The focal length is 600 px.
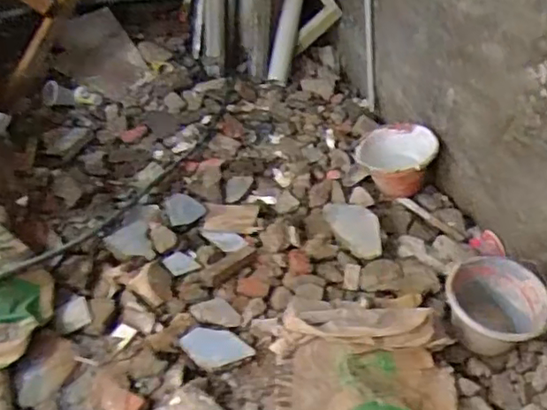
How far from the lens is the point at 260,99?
8.799 ft

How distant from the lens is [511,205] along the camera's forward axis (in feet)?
6.255

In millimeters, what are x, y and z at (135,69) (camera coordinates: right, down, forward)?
(-614, -604, 2662)

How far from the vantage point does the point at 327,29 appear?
2.805 m

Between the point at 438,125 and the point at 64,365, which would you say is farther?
the point at 438,125

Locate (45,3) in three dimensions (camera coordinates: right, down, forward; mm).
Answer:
(-873, -773, 2287)

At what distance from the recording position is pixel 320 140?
243.9 cm

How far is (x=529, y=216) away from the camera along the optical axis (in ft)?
6.067

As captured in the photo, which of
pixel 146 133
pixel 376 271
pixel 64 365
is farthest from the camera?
pixel 146 133

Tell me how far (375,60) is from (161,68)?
3.136ft

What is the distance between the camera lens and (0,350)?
55.42 inches

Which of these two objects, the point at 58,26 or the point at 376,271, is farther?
the point at 58,26

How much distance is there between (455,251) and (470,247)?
4.9 centimetres

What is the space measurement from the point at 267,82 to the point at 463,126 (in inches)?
40.62

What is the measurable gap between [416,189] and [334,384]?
3.215 ft

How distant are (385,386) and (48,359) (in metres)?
0.850

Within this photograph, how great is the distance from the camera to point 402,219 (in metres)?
2.112

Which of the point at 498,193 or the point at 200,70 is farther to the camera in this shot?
the point at 200,70

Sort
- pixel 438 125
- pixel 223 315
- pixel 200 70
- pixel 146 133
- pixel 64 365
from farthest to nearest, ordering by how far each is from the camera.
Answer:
pixel 200 70 > pixel 146 133 > pixel 438 125 > pixel 223 315 > pixel 64 365

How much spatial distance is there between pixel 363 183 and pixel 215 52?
107.2 cm

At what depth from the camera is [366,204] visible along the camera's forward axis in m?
2.127

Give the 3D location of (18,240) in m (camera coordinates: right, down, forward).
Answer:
(-0.696, 0.097, 1.627)

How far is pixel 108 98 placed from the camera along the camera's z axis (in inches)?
98.61
